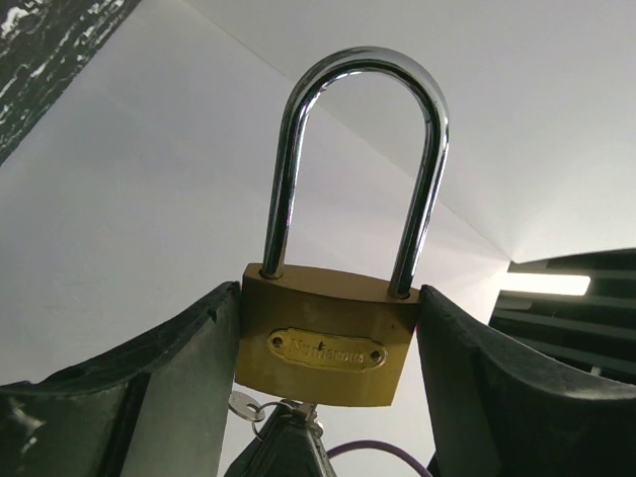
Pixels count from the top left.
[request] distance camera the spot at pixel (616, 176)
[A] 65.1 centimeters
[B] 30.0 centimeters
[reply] A
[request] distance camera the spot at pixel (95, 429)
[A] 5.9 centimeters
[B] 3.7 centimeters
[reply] A
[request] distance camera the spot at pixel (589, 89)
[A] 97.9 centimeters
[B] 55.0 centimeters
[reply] B
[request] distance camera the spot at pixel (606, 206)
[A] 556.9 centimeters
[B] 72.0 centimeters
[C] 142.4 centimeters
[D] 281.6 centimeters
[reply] B
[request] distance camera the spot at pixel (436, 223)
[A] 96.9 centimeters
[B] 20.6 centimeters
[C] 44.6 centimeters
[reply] A
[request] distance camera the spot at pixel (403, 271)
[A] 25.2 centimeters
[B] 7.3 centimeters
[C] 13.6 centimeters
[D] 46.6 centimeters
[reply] C
